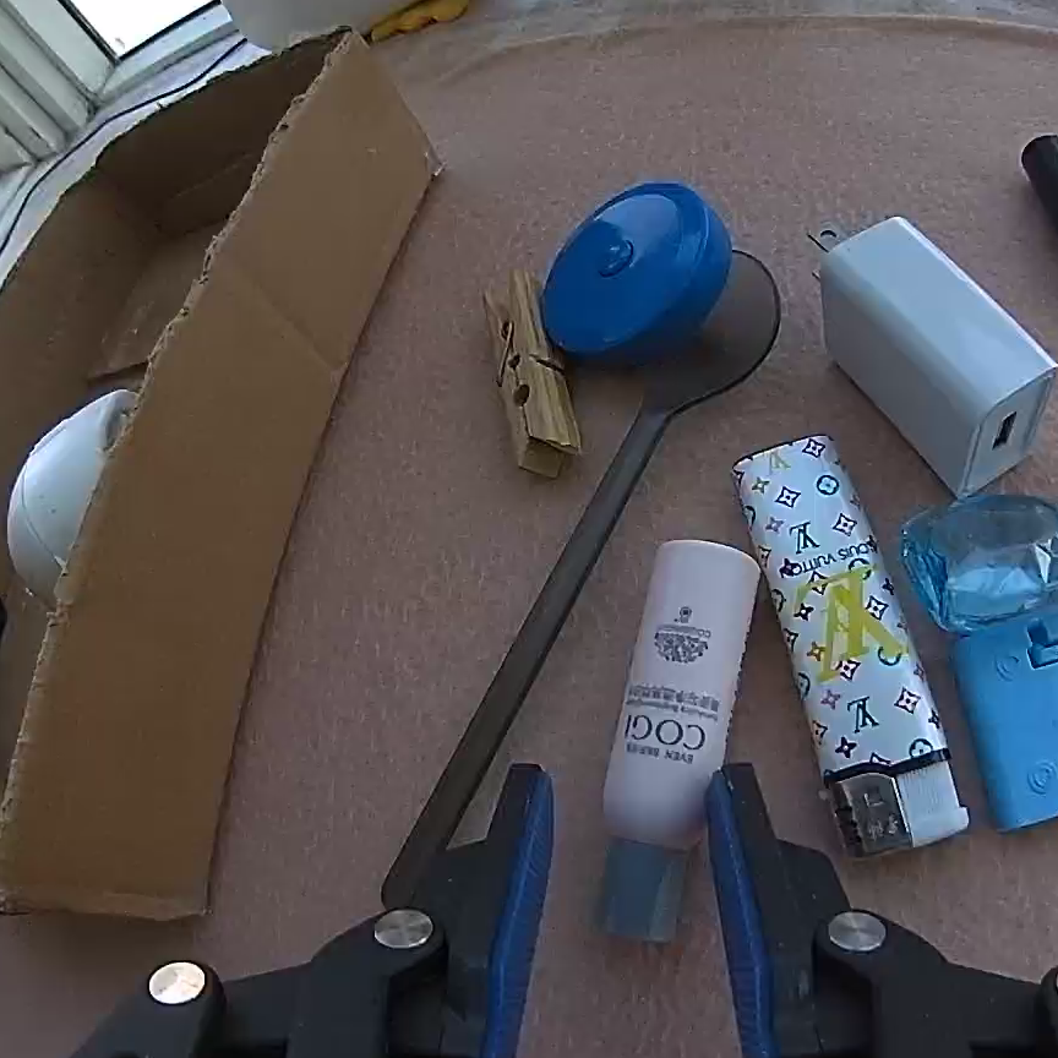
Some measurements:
Let me know the depth of the wooden clothespin at <546, 440>.
Answer:
It's 0.159 metres away.
What gripper opening do I need for the patterned lighter at <859, 677>?
Answer:
0.022 metres or so.
Report the depth value at the patterned lighter at <859, 677>.
Answer:
Maybe 0.128 metres.
the white charger at <933, 350> vs the blue round lid at <641, 273>, which is further away
Answer:
The blue round lid, by depth.
